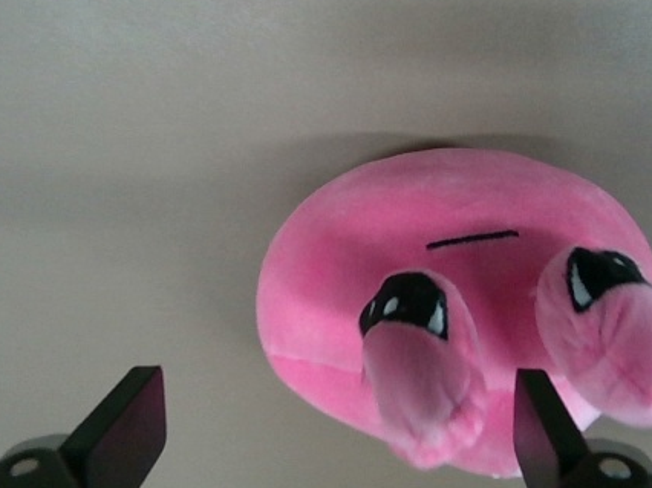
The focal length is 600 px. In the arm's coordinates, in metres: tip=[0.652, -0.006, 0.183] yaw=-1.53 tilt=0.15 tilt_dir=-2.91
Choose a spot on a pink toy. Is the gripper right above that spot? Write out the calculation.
Pink toy: pixel (414, 318)
Going straight down, the gripper lands at: (344, 294)
Offset right in the image: about 0.022 m
Offset up in the image: about 0.016 m (measured parallel to the ground, though from here the point appears below the landing spot)
Image right, in the arm's axes = (cos(yaw), sin(yaw)) = (cos(-1.53), sin(-1.53)) = (0.041, -0.999)
Image up, in the arm's axes = (-sin(yaw), cos(yaw)) = (0.999, 0.041)
Move = offset right * image right + offset up * image up = 0.022 * (0.041, -0.999) + 0.016 * (0.999, 0.041) = (0.017, -0.021) m
Target = tip + move = (0.652, -0.006) + (0.017, -0.021) = (0.669, -0.027) m
Distance to move = sqrt(0.017^2 + (-0.021)^2) = 0.027 m
Lined up (within 0.02 m)? 0.027 >= 0.02, so no
